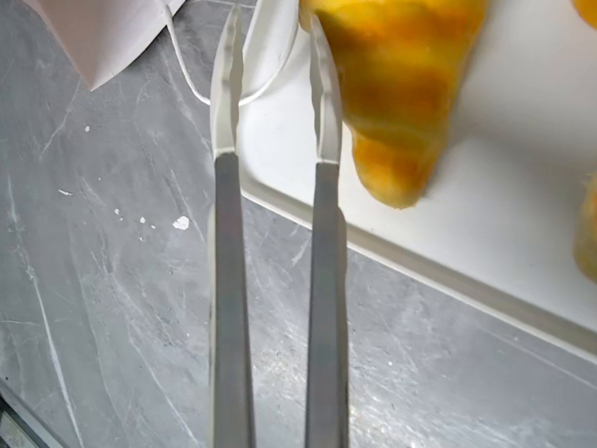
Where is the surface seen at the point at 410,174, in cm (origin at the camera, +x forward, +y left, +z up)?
(18.1, -4.6, 1.8)

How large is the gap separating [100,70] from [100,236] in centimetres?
11.6

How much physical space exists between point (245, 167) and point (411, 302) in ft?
0.383

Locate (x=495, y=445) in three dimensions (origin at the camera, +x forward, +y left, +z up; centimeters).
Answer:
(18.9, -8.7, -9.2)

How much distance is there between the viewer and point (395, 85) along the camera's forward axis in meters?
0.174

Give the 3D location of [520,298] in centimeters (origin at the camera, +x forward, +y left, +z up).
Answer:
(18.6, -9.4, -3.0)

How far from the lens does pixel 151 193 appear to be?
0.957 feet

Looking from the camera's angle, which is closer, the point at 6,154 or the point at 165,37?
the point at 165,37

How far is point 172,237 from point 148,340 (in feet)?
0.227

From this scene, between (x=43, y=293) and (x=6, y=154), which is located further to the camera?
(x=6, y=154)

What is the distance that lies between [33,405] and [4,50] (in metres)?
0.298

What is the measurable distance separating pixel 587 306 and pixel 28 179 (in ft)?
1.307

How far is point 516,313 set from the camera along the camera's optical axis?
0.180 metres

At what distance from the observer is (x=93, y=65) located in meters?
0.320

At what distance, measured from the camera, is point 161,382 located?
0.910 ft

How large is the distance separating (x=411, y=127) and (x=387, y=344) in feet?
0.325

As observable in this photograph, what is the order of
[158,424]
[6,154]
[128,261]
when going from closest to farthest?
[158,424] → [128,261] → [6,154]

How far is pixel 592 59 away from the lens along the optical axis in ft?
0.591

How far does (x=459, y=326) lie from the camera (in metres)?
0.199

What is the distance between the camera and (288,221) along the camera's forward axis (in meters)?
0.242

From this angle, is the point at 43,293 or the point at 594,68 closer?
the point at 594,68

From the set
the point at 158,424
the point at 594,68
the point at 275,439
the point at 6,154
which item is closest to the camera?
the point at 594,68

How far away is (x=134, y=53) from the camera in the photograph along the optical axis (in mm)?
303
